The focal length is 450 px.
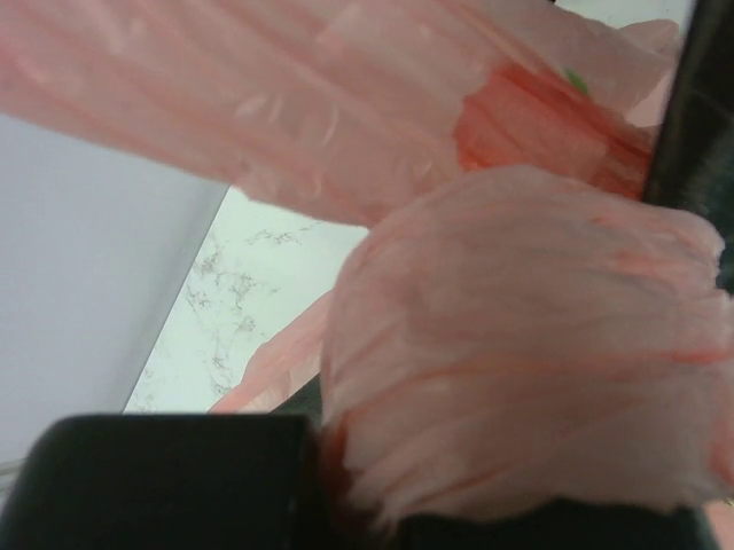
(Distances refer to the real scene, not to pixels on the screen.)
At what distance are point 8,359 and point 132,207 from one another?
8.55 inches

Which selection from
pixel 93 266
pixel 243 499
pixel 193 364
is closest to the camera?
pixel 243 499

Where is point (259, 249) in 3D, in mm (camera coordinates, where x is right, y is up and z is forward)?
(-126, 31, 500)

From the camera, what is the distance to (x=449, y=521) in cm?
3.0

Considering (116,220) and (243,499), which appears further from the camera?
(116,220)

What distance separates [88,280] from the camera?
0.505 meters

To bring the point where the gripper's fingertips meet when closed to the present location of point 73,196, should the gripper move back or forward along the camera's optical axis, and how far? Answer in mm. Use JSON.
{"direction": "forward", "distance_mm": 297}

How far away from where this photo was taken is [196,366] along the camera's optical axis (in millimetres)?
545

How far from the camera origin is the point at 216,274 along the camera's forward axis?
53.9 centimetres

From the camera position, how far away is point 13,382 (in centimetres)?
51.2

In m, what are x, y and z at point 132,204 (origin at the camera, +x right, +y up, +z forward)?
(-0.265, 0.080, 0.491)

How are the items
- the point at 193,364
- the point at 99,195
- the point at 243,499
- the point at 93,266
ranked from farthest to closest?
the point at 193,364 > the point at 93,266 > the point at 99,195 > the point at 243,499

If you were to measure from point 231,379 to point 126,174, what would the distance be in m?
0.248

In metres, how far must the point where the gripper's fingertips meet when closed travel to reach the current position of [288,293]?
0.332

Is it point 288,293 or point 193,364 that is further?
point 193,364

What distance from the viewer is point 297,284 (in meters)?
0.464

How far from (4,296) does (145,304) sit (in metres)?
0.149

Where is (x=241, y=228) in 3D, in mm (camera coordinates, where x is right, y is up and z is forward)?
(-153, 56, 521)

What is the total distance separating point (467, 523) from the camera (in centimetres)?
2.9

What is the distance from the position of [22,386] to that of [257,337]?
29.5 centimetres

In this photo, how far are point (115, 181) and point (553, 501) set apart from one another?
0.531 metres

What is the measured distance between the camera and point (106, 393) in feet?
2.014

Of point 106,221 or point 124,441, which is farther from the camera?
point 106,221

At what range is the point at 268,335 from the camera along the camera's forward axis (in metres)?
0.480

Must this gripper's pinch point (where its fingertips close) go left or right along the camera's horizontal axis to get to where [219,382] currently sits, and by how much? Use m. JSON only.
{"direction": "left", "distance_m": 0.176}

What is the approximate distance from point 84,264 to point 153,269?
3.10 inches

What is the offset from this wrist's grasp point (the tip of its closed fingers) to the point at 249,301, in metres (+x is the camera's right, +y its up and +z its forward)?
(-0.137, -0.010, 0.353)
